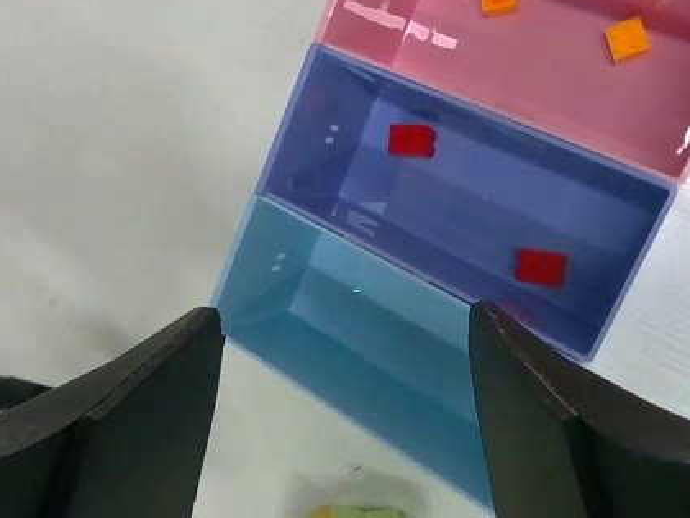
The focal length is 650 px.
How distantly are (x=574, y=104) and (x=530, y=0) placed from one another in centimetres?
5.7

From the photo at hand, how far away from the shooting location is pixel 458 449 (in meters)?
0.303

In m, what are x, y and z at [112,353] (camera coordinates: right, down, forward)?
(-0.161, 0.065, 0.455)

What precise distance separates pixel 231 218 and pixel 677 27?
0.867 ft

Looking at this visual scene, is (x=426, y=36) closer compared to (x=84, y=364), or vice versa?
(x=426, y=36)

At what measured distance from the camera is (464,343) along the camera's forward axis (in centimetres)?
33.7

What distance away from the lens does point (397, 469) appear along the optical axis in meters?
0.362

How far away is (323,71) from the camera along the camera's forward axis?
0.300 meters

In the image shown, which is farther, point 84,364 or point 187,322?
point 84,364

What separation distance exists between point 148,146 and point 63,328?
0.495 feet

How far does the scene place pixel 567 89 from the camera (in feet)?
1.010

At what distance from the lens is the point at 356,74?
0.324m

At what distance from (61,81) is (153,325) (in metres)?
0.192

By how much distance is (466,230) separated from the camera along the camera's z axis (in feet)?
1.096

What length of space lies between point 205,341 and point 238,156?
0.917 feet

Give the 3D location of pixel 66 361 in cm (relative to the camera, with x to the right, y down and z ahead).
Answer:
(-20.1, 7.4, 47.5)

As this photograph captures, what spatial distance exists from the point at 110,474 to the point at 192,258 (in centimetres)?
34.0

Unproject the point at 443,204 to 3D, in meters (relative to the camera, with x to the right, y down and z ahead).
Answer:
(0.052, -0.029, 0.339)

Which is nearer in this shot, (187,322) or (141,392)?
(141,392)

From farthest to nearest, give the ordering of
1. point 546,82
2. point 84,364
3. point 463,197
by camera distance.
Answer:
point 84,364
point 463,197
point 546,82

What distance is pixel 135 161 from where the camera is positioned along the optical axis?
1.442 feet

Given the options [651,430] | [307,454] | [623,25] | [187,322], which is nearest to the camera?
[651,430]

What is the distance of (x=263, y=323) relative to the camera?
1.167 feet
